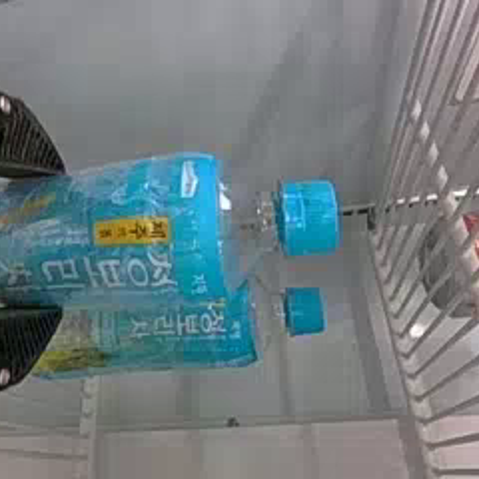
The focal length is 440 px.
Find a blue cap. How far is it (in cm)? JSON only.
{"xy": [308, 206], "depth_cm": 17.7}
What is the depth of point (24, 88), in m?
0.29
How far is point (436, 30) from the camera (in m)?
0.23
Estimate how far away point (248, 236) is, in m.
0.18
